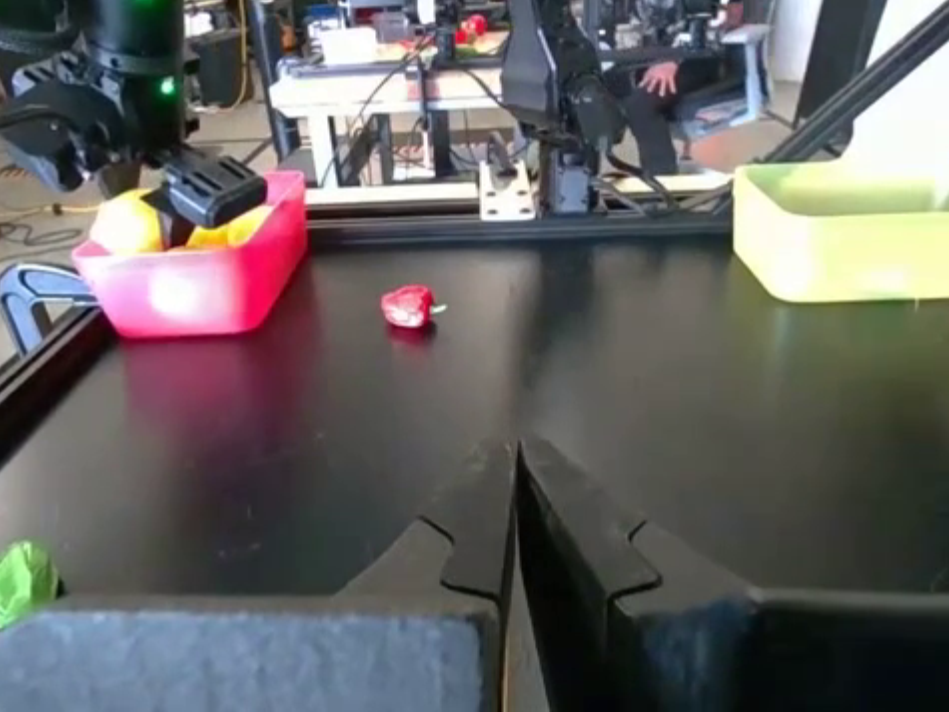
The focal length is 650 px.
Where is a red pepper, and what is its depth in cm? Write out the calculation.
Pixel: (408, 309)
Edge pixels: (386, 319), (433, 296)
Span in pixels = sqrt((433 - 386)**2 + (319 - 296)**2) = 52 px
Real span ~ 3.7 cm
Distance = focal length * real span / span in pixels = 650 * 3.7 / 52 = 46.2 cm
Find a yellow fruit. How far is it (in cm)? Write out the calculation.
Pixel: (124, 233)
Edge pixels: (125, 193), (125, 253)
Span in pixels = 253 - 193 = 60 px
Real span ~ 4.1 cm
Distance = focal length * real span / span in pixels = 650 * 4.1 / 60 = 44.4 cm
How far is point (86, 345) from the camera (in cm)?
45.3
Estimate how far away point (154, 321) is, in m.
0.455
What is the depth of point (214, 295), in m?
0.442
